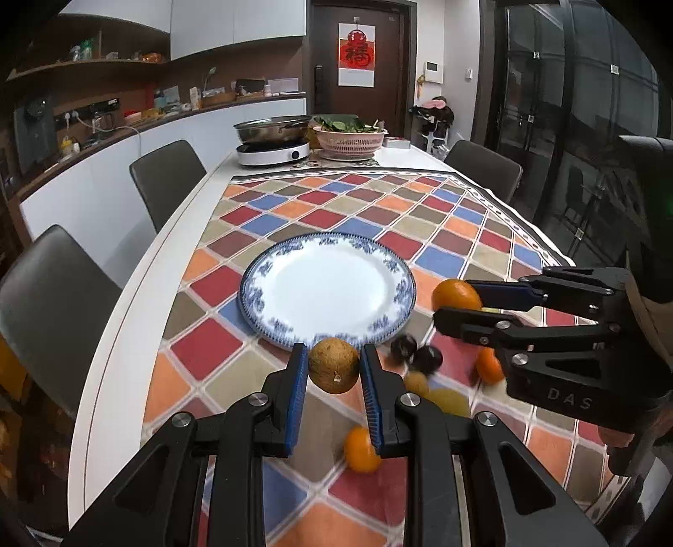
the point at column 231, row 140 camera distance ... 1637 millimetres
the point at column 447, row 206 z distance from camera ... 537 millimetres
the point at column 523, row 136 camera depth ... 1202 millimetres
